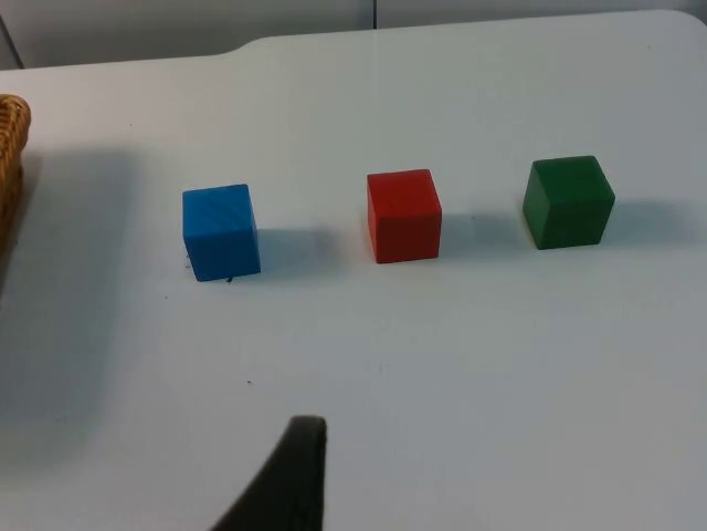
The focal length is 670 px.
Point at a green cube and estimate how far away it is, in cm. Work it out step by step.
Location: (570, 198)
Edge pixels: (522, 206), (615, 198)
Size in pixels = √((615 − 522)² + (206 − 198)²) = 93 px
True size ≈ 7.4 cm
Depth = focal length × true size / size in pixels = 670 × 7.4 / 93 = 53.3 cm
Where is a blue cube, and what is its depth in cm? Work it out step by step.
Location: (219, 229)
Edge pixels: (214, 188), (225, 277)
Size in pixels = √((225 − 214)² + (277 − 188)²) = 90 px
True size ≈ 6.7 cm
Depth = focal length × true size / size in pixels = 670 × 6.7 / 90 = 49.9 cm
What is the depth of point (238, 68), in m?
0.710
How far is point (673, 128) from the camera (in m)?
0.616
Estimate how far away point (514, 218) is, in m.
0.547
